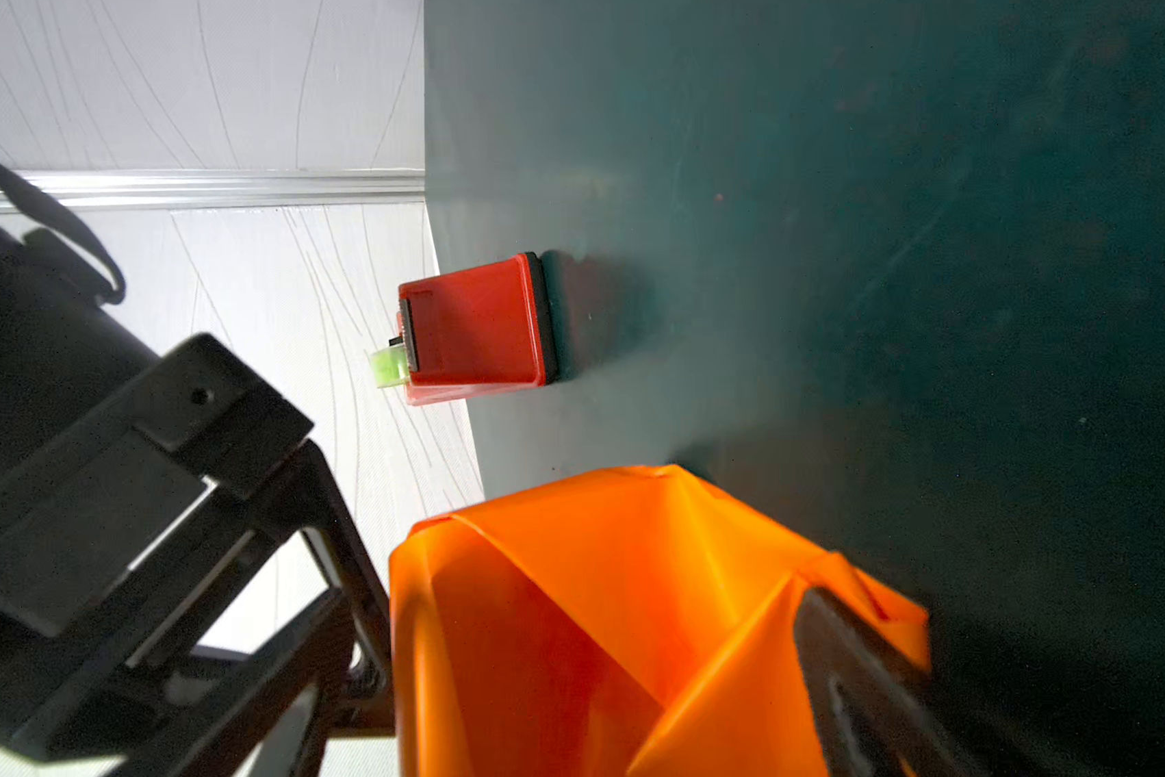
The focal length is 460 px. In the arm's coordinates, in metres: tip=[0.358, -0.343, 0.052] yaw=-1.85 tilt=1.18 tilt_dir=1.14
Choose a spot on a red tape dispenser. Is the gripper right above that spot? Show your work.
Red tape dispenser: pixel (476, 322)
Where the gripper would land: (734, 560)
Gap right in the image ≈ -0.135 m
Gap up in the image ≈ 0.027 m
Image right, in the arm's axes = (cos(yaw), sin(yaw)) = (cos(-1.85), sin(-1.85)) = (-0.276, -0.961)
Image up, in the arm's axes = (-sin(yaw), cos(yaw)) = (0.961, -0.276)
Move = gap right * image right + gap up * image up = -0.135 * (-0.276, -0.961) + 0.027 * (0.961, -0.276) = (0.063, 0.122) m
Target = tip + move = (0.358, -0.343) + (0.063, 0.122) = (0.421, -0.221) m
Distance to move = sqrt(0.063^2 + 0.122^2) = 0.137 m
Lined up (within 0.02 m)? 0.137 >= 0.02, so no
